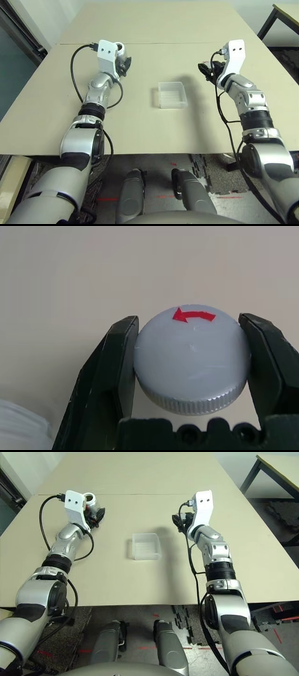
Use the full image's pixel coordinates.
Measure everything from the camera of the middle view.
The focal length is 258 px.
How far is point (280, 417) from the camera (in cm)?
6.4
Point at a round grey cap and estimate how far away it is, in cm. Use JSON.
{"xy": [192, 361], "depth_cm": 10.1}
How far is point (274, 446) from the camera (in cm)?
5.7
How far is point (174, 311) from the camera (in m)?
0.124
